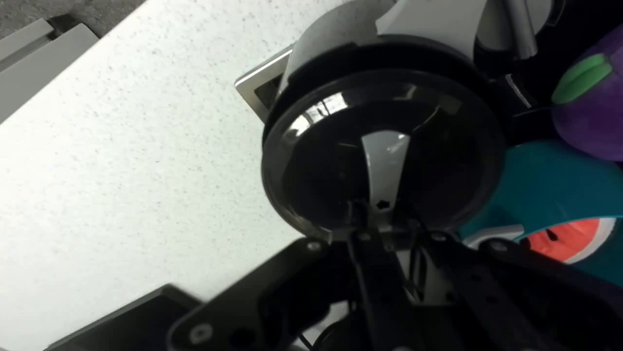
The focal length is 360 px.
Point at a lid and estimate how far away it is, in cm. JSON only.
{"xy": [414, 104], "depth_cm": 13.7}
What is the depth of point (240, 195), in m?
0.32
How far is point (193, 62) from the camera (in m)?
0.24
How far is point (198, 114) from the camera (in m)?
0.27
